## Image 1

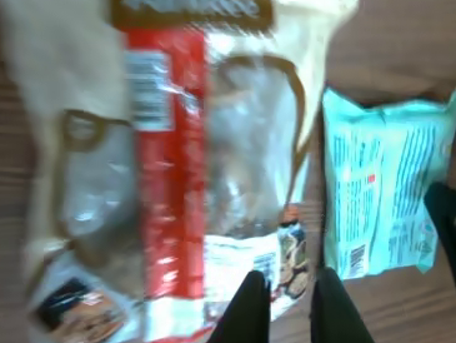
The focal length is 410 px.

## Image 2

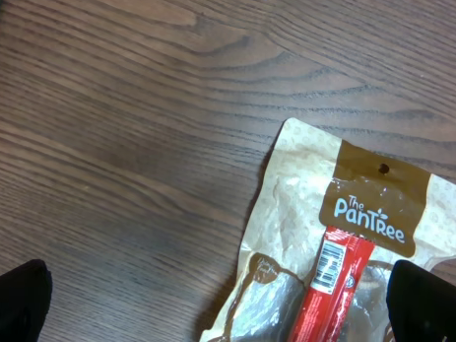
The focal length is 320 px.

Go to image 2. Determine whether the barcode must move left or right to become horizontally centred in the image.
left
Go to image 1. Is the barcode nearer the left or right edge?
left
